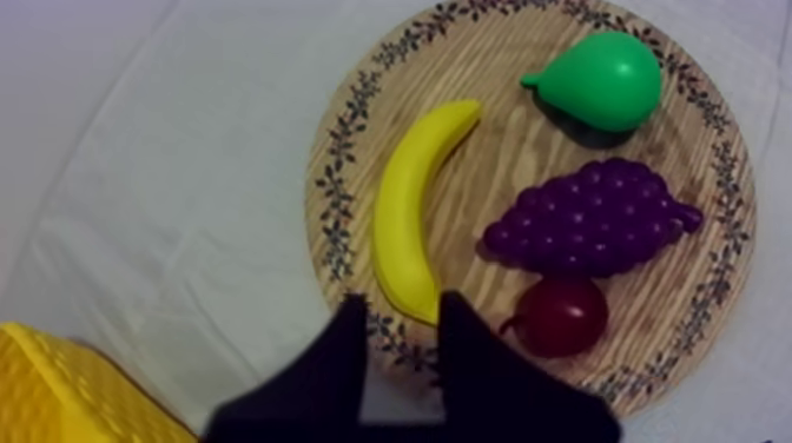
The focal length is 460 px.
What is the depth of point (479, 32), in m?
0.33
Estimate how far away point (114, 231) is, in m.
0.37
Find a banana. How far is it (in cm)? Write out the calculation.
Location: (406, 275)
Edges: (396, 309), (438, 106)
Size in the image = sqrt((438 - 396)**2 + (309 - 106)**2) = 207 px
Real size ~ 13.4 cm
Depth = focal length * real size / size in the image = 460 * 13.4 / 207 = 29.8 cm
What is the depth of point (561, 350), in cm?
24.9
